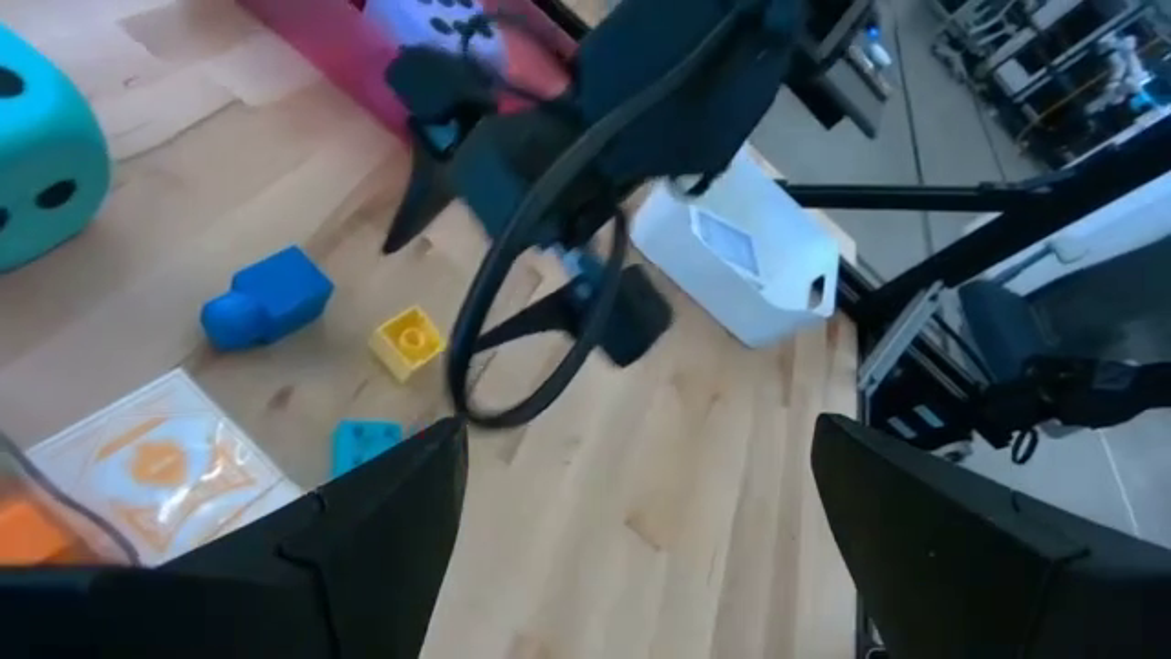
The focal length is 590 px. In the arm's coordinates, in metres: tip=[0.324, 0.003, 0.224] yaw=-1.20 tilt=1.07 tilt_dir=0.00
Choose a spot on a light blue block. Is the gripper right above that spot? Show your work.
Light blue block: at (55, 156)
Where the gripper would land: (330, 621)
Offset right in the picture ≈ -0.163 m
Offset up in the picture ≈ 0.154 m
Picture right, in the arm's axes = (cos(yaw), sin(yaw)) = (cos(-1.20), sin(-1.20)) = (0.362, -0.932)
Picture up, in the arm's axes = (-sin(yaw), cos(yaw)) = (0.932, 0.362)
Move = offset right × picture right + offset up × picture up = -0.163 × (0.362, -0.932) + 0.154 × (0.932, 0.362) = (0.085, 0.208) m
New position = tip + move = (0.324, 0.003) + (0.085, 0.208) = (0.409, 0.211) m
Length of the move = √(0.085² + 0.208²) = 0.225 m
Lined up (within 0.02 m)? 0.225 ≥ 0.02, so no
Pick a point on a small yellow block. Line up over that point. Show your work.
Small yellow block: at (408, 341)
Where the gripper would land: (330, 621)
Offset right in the picture ≈ 0.004 m
Offset up in the picture ≈ 0.150 m
Picture right, in the arm's axes = (cos(yaw), sin(yaw)) = (cos(-1.20), sin(-1.20)) = (0.362, -0.932)
Picture up, in the arm's axes = (-sin(yaw), cos(yaw)) = (0.932, 0.362)
Move = offset right × picture right + offset up × picture up = 0.004 × (0.362, -0.932) + 0.150 × (0.932, 0.362) = (0.141, 0.051) m
New position = tip + move = (0.324, 0.003) + (0.141, 0.051) = (0.465, 0.054) m
Length of the move = √(0.141² + 0.051²) = 0.150 m
Lined up before the move (within 0.02 m)? 0.150 ≥ 0.02, so no
